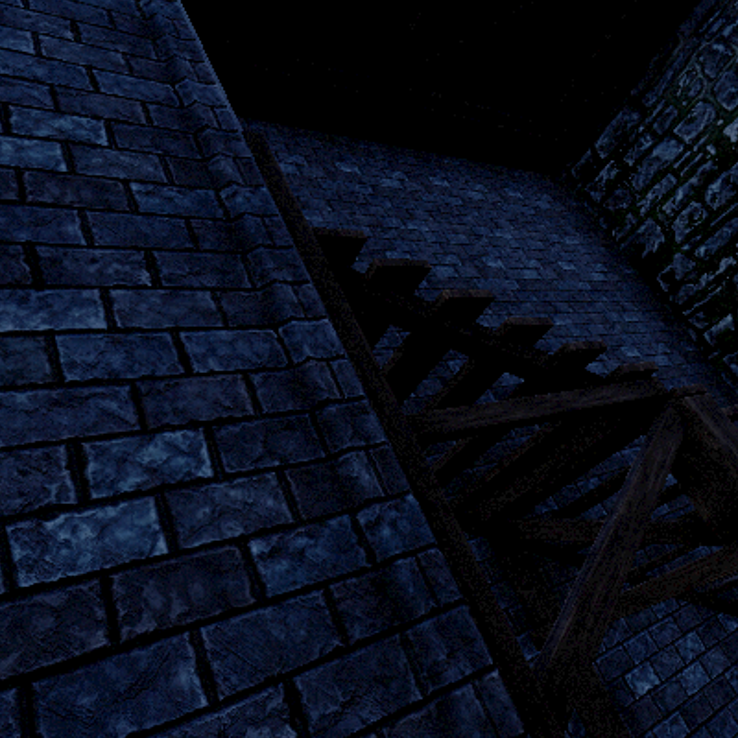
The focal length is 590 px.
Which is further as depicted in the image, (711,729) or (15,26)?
(711,729)

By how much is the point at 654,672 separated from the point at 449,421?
3.62 metres

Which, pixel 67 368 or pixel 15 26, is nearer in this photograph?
pixel 67 368

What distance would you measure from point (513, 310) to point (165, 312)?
5.53m

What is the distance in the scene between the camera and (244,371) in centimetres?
199

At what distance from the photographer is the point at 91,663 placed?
129cm

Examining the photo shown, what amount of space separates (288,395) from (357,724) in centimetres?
101

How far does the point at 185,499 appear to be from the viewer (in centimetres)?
162

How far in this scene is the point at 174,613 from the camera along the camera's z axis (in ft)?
4.69

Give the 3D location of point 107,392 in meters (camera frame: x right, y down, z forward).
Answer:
(-0.77, 0.07, 1.71)

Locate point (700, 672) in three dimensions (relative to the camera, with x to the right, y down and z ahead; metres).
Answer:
(2.72, 2.51, 4.85)

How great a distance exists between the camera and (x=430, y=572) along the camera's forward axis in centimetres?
180

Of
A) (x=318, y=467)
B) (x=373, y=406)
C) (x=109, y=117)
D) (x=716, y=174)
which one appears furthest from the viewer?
(x=716, y=174)

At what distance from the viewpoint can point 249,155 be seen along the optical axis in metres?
2.70

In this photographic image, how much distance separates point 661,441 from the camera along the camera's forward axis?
3097 mm

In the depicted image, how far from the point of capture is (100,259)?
2.00m

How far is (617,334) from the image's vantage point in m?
7.76

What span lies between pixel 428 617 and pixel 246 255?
1495 mm

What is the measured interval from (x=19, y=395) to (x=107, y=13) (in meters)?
2.33

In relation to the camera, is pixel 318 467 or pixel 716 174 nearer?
pixel 318 467

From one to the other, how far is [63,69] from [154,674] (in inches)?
97.1

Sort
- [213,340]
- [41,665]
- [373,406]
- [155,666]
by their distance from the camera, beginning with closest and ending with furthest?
1. [41,665]
2. [155,666]
3. [213,340]
4. [373,406]

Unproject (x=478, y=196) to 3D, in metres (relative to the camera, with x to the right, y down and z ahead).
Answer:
(1.52, -2.40, 8.38)
